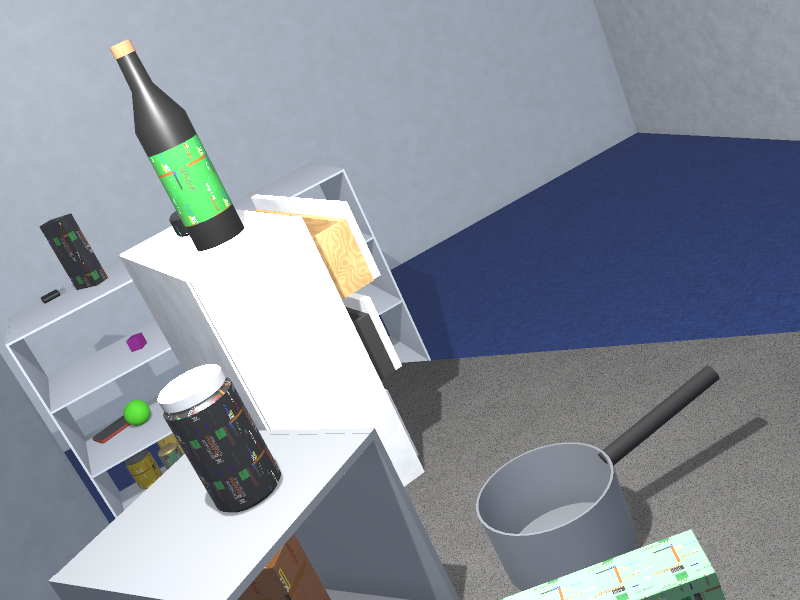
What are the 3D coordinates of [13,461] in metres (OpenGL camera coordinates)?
(-1.029, -0.430, -2.479)

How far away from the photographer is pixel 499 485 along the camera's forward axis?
116.7cm

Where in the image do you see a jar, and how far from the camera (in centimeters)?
(219, 438), 94.5 centimeters

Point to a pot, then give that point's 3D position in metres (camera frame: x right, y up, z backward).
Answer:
(565, 494), at (0.212, -0.249, -1.194)

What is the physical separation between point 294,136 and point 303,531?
10.685ft

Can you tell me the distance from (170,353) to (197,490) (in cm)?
327.9

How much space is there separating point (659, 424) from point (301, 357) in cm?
49.0

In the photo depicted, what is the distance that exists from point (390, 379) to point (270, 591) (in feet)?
2.50

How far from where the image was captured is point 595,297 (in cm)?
334.9

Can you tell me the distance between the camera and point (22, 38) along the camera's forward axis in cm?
377.3

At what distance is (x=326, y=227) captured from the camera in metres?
1.39

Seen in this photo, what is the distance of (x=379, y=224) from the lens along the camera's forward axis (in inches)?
176.96

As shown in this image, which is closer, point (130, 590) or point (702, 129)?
point (130, 590)

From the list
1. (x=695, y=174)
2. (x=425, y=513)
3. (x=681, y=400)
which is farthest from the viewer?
(x=695, y=174)

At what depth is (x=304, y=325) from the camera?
4.251 ft

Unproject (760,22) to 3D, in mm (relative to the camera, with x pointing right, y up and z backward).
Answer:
(1453, 1118, -3750)

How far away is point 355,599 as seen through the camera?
1.20m

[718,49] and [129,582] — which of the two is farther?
[718,49]

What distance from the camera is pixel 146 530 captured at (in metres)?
1.03
